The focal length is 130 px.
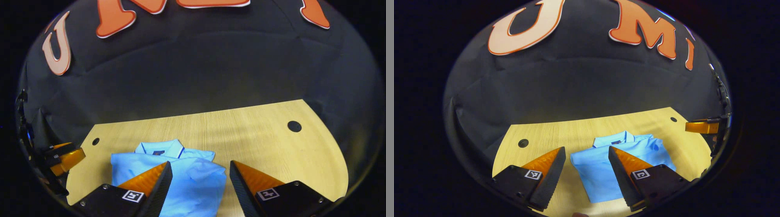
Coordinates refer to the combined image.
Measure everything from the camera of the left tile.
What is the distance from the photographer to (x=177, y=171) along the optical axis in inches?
10.52

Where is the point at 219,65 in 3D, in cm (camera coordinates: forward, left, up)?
(28.4, -6.4, 11.9)

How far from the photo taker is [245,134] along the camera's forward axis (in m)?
0.335

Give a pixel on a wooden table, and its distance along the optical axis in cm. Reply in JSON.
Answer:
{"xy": [259, 131], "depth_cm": 32.6}

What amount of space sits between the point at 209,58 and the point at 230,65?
54 millimetres

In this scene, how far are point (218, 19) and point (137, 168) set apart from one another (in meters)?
0.466

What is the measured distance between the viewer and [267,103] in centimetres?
39.7

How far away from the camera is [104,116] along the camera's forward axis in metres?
0.480

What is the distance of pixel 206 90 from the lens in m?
0.355

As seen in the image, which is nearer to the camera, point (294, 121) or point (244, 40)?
point (244, 40)

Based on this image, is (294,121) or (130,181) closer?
(130,181)

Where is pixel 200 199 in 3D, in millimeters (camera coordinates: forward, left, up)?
(202, -14, -222)

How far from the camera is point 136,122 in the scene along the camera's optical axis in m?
0.495

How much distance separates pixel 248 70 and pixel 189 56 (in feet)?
0.506

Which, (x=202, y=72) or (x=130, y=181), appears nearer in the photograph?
(x=130, y=181)

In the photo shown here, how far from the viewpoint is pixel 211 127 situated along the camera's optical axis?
1.270 feet

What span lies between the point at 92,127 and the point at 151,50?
616 millimetres

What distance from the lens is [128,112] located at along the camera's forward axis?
1.478ft
